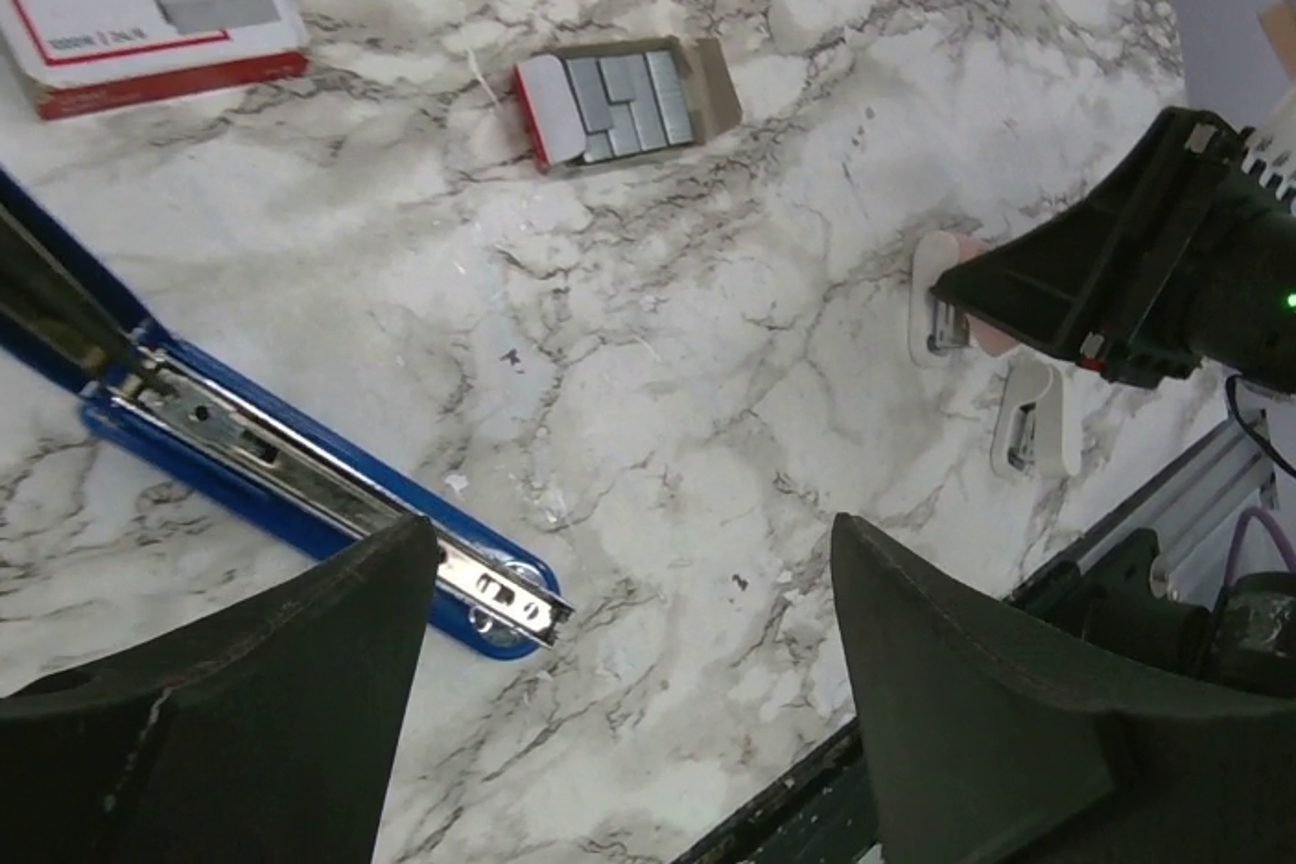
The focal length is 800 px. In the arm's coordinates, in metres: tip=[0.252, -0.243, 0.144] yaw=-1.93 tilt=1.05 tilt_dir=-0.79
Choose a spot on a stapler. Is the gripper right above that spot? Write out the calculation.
Stapler: pixel (277, 465)
Spot straight below the gripper: (403, 504)
Offset right in the image: about -0.042 m
Offset up in the image: about 0.012 m
Image right, in the arm's axes = (cos(yaw), sin(yaw)) = (cos(-1.93), sin(-1.93)) = (-0.352, -0.936)
Image up, in the arm's axes = (-sin(yaw), cos(yaw)) = (0.936, -0.352)
Move = offset right * image right + offset up * image up = -0.042 * (-0.352, -0.936) + 0.012 * (0.936, -0.352) = (0.026, 0.035) m
Target = tip + move = (0.252, -0.243) + (0.026, 0.035) = (0.278, -0.208) m
Length of the move = sqrt(0.026^2 + 0.035^2) = 0.044 m
Lined up (within 0.02 m)? 0.044 >= 0.02, so no
